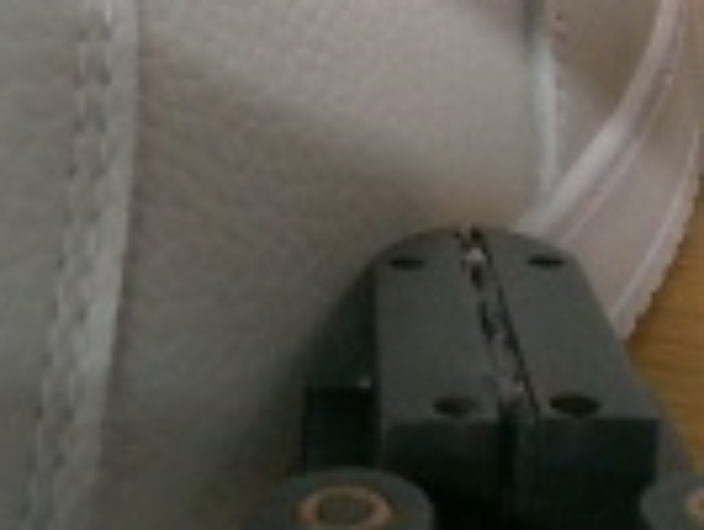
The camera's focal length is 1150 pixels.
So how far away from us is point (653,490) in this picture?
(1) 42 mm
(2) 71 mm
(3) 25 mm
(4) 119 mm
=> (2)
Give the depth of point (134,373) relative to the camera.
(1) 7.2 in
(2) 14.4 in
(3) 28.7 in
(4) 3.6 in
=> (4)
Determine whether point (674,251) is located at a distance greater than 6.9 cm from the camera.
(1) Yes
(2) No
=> (1)
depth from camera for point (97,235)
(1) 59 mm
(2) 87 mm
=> (2)
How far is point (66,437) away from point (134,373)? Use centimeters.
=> 0.7 cm
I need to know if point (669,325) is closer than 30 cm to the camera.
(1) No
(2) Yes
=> (2)
